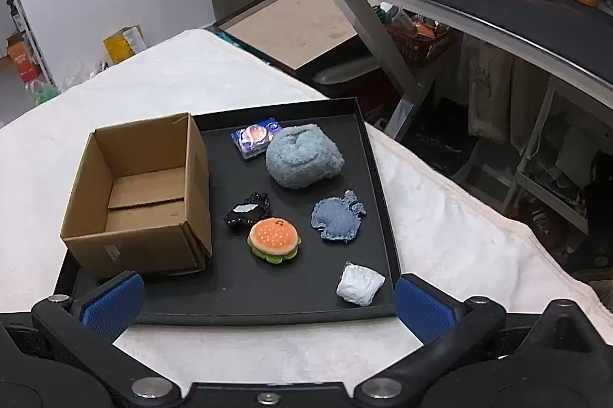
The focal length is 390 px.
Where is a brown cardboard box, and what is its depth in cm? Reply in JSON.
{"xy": [136, 212], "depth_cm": 50.7}
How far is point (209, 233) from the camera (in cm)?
44.3
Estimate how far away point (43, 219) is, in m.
0.540
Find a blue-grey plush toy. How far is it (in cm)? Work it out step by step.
Position in the image: (302, 155)
Edge pixels: (267, 167), (334, 143)
Apparent span = √((334 − 267)² + (167 − 143)²) = 71 px
True span ≈ 9.0 cm
Distance from the camera = focal length × true span / apparent span = 390 × 9.0 / 71 = 49.4 cm
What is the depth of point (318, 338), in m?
0.369
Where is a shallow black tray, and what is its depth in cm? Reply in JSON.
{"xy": [238, 290], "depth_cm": 42.1}
